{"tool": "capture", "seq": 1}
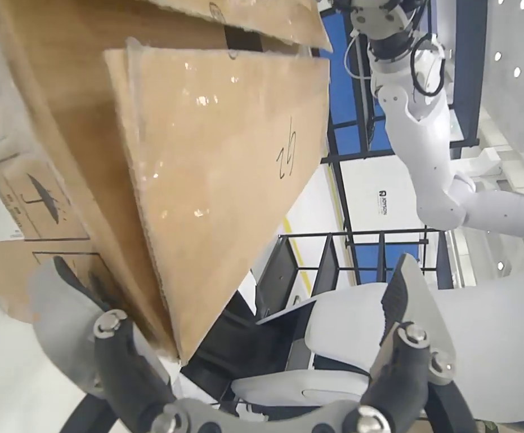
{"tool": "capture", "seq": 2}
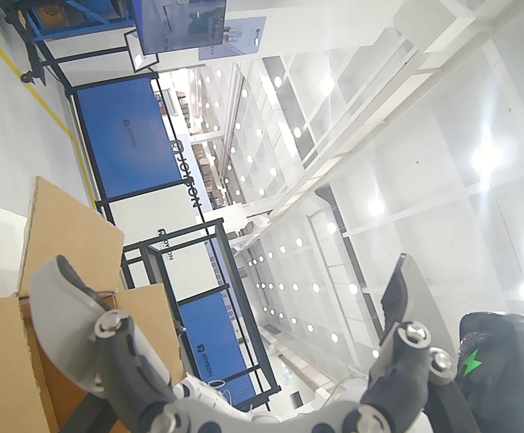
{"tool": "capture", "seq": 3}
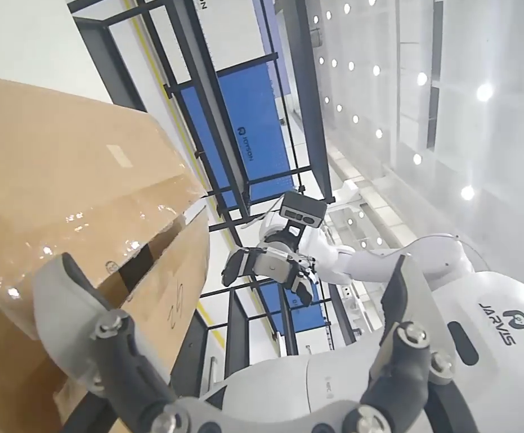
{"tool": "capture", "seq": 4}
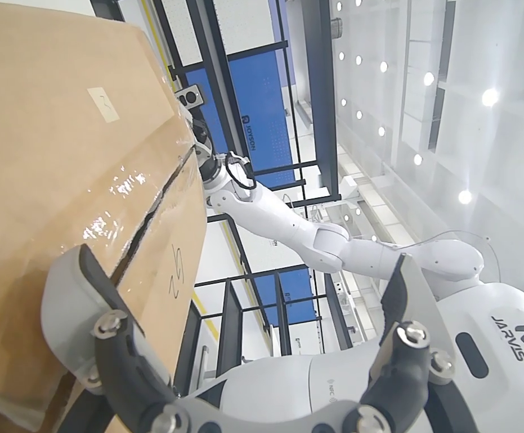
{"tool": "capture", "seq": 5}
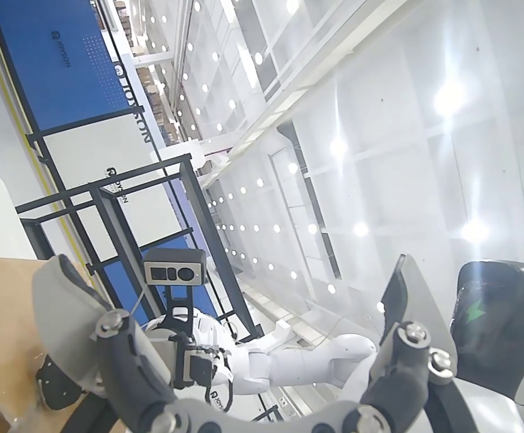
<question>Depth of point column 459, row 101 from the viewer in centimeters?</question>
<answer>412.5 centimetres</answer>
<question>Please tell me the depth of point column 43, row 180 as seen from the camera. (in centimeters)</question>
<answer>259.9 centimetres</answer>
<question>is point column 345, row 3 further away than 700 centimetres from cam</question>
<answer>nope</answer>
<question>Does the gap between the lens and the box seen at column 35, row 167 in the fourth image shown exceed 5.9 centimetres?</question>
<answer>yep</answer>
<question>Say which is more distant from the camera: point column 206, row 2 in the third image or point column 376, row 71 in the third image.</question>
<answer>point column 376, row 71 in the third image</answer>
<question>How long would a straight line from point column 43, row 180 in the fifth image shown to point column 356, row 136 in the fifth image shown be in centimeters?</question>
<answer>484.5 centimetres</answer>
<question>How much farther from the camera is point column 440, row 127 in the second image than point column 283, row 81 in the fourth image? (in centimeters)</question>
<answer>176.7 centimetres</answer>
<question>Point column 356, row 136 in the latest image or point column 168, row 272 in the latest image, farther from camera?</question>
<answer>point column 356, row 136 in the latest image</answer>
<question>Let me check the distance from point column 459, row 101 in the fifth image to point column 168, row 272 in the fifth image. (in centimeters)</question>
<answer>528.1 centimetres</answer>
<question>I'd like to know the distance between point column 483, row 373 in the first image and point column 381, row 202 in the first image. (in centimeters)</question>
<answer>353.5 centimetres</answer>
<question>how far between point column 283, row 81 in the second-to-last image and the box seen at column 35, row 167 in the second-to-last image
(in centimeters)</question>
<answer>314.3 centimetres</answer>
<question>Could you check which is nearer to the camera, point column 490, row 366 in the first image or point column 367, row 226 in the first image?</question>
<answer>point column 490, row 366 in the first image</answer>
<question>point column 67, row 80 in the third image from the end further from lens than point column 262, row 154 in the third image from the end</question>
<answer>nope</answer>
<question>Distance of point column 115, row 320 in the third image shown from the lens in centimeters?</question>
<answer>7.8 centimetres</answer>
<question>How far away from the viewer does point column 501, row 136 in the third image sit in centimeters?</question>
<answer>370.2 centimetres</answer>
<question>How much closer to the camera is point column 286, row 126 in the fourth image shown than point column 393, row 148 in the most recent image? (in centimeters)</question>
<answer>162.8 centimetres</answer>
